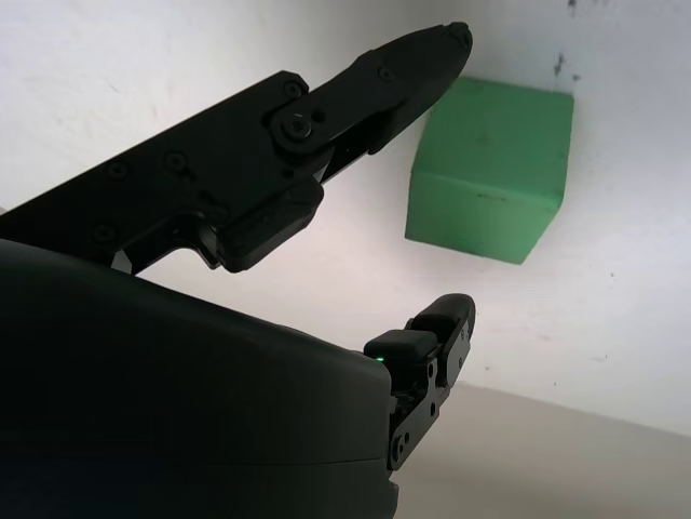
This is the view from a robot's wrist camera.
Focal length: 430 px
### From where this photo was taken, how far away is the green block near 492,167? (Unit: inches) No need to be exact. Write numbers in words.
Five inches.

### depth from camera for pixel 271,24
(Unit: inches) No need to be exact. Write numbers in words.
Six inches.

### From where this photo was taken, how far away is pixel 138,132? (Unit: inches) No need to be exact. Write numbers in words.
Ten inches.

### Under 4 inches from the camera, pixel 593,190? (Y/N)
N.

### Distance of pixel 664,31 from camera < 2 inches? (Y/N)
N.

### Pixel 89,55: less than 6 inches from camera? (Y/N)
N.

### Is pixel 519,158 out past 13 inches from the camera? (Y/N)
N.

### If I'm looking through this camera, how far away is pixel 663,116? (Unit: inches) No need to be exact. Write numbers in words.
Six inches.

